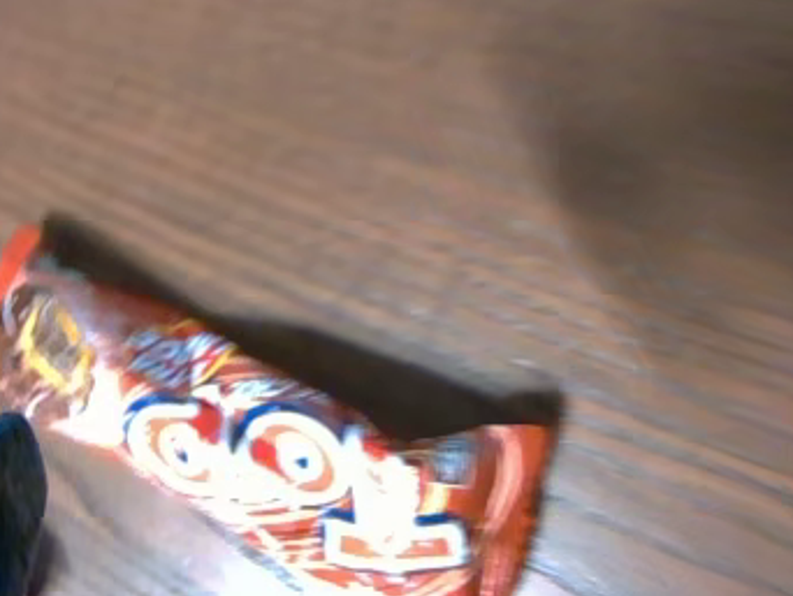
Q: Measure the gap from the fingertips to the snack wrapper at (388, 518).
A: Close to 0.075m.
